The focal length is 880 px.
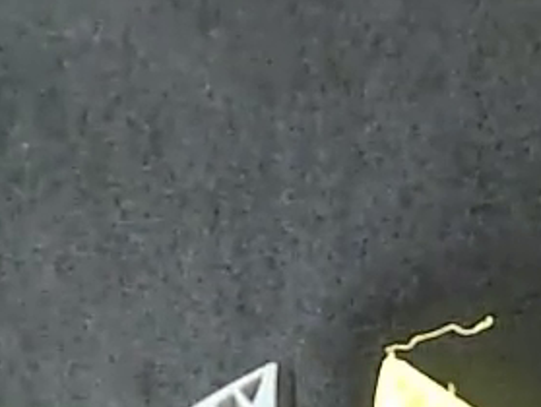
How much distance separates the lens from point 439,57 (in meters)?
0.124

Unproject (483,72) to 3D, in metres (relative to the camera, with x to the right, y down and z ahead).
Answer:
(0.030, -0.018, 0.122)

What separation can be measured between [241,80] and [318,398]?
0.049m

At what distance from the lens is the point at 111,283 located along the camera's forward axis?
13.9cm

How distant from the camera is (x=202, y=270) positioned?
0.135 m

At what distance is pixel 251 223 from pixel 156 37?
0.102 ft

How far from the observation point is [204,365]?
13.6 centimetres

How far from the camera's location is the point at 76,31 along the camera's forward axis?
13.8cm

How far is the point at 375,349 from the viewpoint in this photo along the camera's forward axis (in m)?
0.129

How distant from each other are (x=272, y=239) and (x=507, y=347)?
0.038 metres

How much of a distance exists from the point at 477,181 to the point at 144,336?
2.23 inches

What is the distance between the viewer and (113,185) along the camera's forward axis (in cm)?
13.8

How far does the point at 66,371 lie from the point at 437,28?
0.078 m

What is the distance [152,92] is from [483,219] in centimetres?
5.3

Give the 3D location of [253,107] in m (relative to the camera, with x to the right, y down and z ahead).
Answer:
(-0.003, -0.014, 0.131)

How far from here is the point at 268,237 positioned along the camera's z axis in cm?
13.2

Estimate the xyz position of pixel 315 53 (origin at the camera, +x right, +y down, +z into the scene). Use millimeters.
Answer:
(6, -22, 129)

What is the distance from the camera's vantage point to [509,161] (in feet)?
0.401
